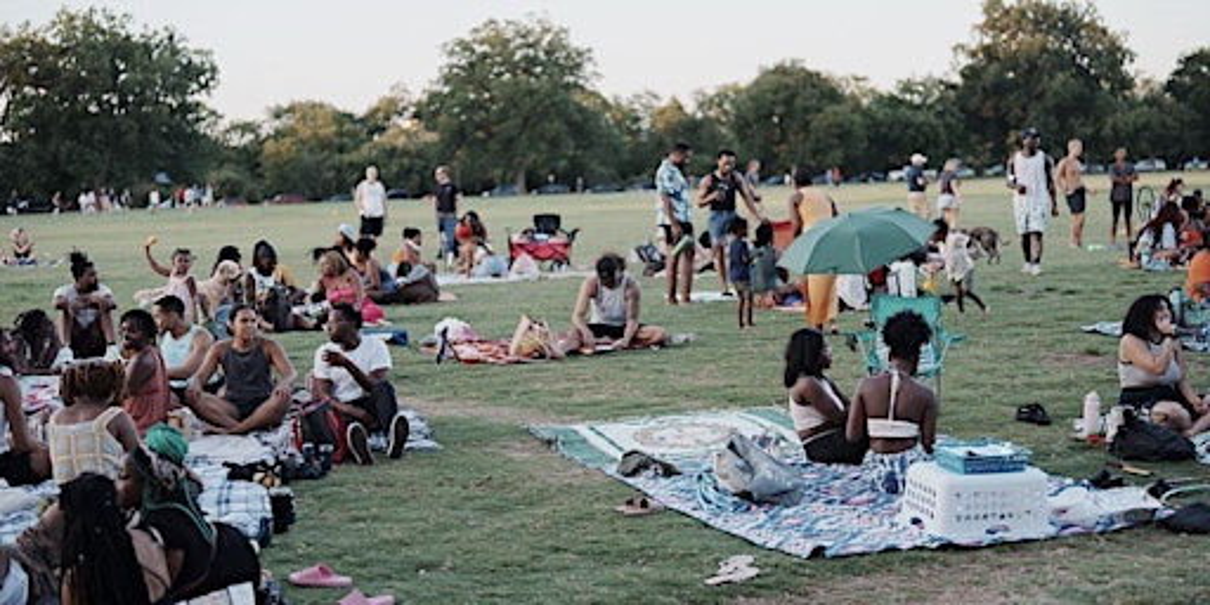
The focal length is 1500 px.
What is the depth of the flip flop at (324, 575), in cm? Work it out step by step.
Endpoints: (287, 577), (352, 578)
Actual span ≈ 26.1 cm
Apparent span = √((352 − 287)² + (578 − 577)²) = 65 px
Depth = focal length × actual span / apparent span = 1500 × 26.1 / 65 = 602.3 cm
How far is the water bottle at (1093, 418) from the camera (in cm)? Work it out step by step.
Endpoints: (1091, 390), (1093, 439)
Actual span ≈ 27.7 cm
Apparent span = √((1093 − 1091)² + (439 − 390)²) = 49 px
Depth = focal length × actual span / apparent span = 1500 × 27.7 / 49 = 848.0 cm
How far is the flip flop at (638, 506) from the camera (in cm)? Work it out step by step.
Endpoints: (614, 510), (656, 501)
Actual span ≈ 20.7 cm
Apparent span = √((656 − 614)² + (510 − 501)²) = 43 px
Depth = focal length × actual span / apparent span = 1500 × 20.7 / 43 = 722.1 cm
